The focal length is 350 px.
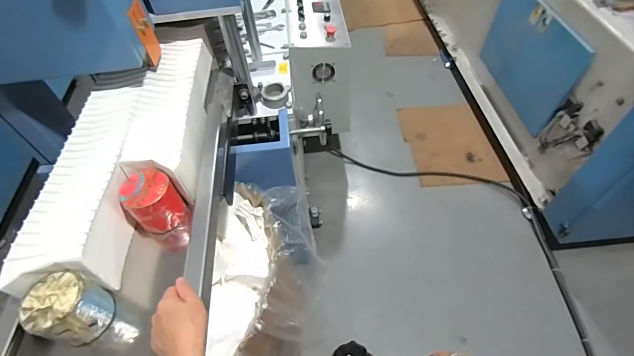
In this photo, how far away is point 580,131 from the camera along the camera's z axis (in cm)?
122.1

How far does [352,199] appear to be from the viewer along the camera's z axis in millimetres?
1668

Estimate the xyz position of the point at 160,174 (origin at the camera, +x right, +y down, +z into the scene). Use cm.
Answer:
(-27.9, -0.6, 62.2)

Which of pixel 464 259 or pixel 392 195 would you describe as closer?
pixel 464 259

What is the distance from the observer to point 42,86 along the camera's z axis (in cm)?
85.3

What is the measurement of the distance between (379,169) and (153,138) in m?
1.307

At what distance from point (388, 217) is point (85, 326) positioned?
4.170 feet

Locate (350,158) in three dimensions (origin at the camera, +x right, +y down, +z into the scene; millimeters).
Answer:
(172, -100, 1802)

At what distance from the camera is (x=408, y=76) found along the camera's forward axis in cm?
206.3

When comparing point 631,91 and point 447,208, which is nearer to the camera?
point 631,91

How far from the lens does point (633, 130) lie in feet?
3.491

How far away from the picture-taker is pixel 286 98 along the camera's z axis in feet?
3.375

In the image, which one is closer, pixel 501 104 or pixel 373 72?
pixel 501 104

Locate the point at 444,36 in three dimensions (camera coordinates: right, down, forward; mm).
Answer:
(800, -894, 2196)

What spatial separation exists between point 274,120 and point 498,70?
1.212 metres

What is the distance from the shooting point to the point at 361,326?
1.384 metres

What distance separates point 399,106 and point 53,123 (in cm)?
176.8

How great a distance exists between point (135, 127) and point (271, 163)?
368 mm

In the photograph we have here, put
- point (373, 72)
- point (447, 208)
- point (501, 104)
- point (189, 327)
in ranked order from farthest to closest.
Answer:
point (373, 72) > point (501, 104) > point (447, 208) > point (189, 327)

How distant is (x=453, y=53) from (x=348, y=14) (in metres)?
0.958

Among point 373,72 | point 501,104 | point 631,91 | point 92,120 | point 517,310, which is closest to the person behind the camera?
point 92,120

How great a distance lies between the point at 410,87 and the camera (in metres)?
2.083

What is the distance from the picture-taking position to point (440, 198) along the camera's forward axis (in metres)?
1.578
